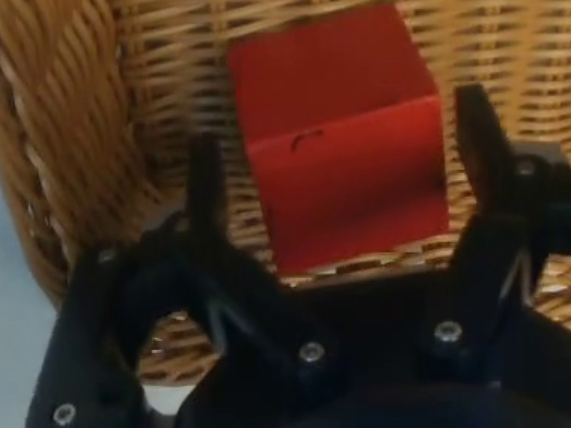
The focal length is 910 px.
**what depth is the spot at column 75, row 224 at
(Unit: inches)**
From the viewpoint of this photo, the spot at column 75, row 224 is 9.8 in away.

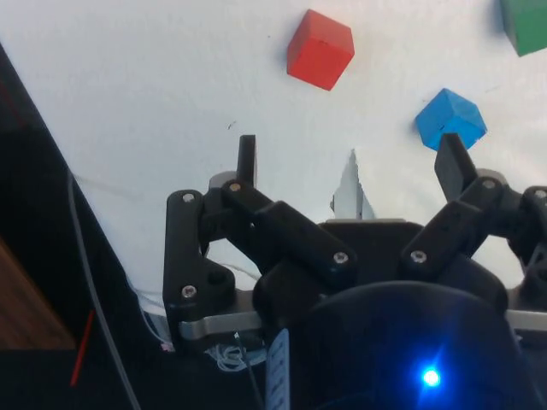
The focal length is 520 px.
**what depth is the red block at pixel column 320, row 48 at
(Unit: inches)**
From the viewpoint of this photo, the red block at pixel column 320, row 48 is 19.5 in away.

